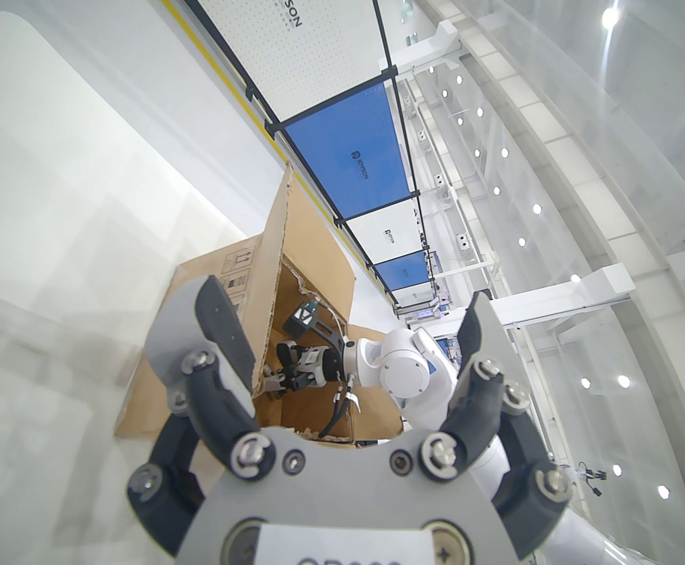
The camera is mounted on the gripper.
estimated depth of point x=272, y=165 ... 2.13 metres
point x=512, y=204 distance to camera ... 6.20 metres
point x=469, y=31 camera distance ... 5.38 metres
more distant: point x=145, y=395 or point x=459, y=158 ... point x=459, y=158
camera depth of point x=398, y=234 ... 3.87 metres
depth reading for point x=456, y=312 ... 6.31 metres
